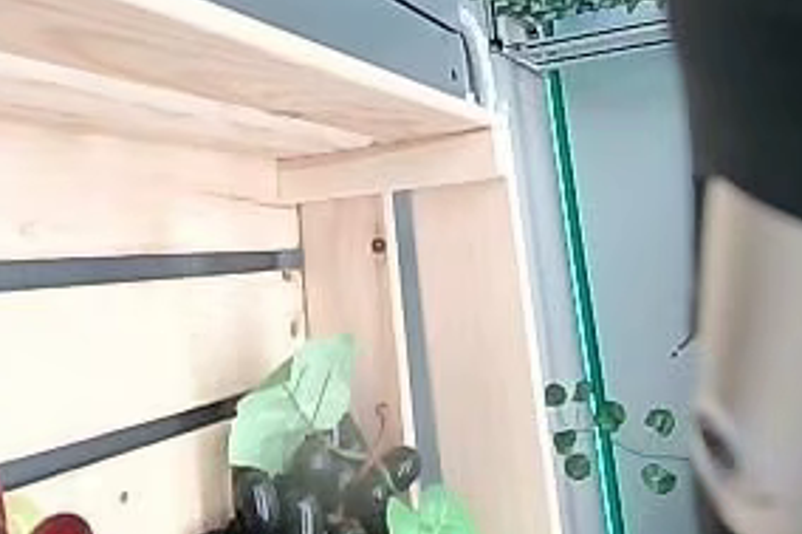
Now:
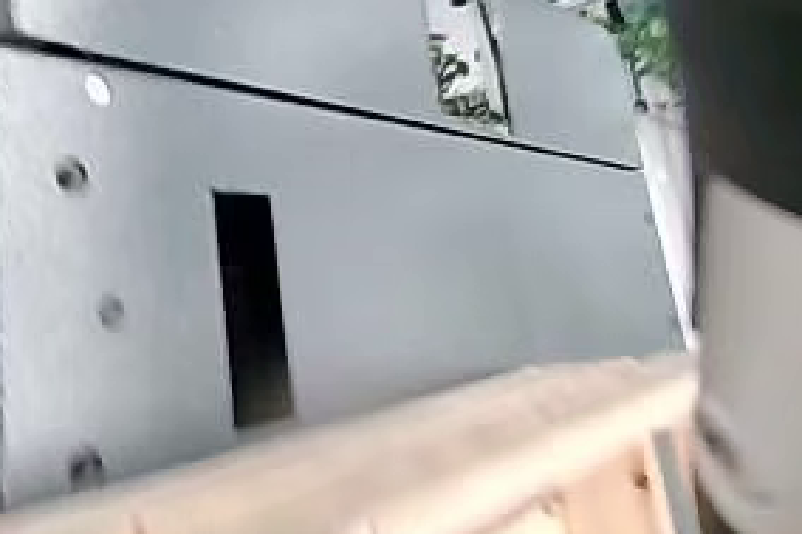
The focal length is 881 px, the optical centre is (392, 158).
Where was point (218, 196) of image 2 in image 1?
out of view
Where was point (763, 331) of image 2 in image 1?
on the gripper
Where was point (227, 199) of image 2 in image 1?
out of view
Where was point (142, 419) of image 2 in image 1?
out of view
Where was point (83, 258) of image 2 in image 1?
out of view
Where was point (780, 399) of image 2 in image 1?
on the gripper
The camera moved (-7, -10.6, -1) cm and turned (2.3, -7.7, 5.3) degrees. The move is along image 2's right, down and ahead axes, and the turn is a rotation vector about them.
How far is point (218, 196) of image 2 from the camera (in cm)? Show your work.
Match in image 1: out of view, so can't triangulate
Estimated depth ≈ 36.3 cm
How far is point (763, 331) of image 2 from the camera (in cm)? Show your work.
Match in image 1: it moves with the camera, so can't triangulate
Estimated depth ≈ 7.4 cm
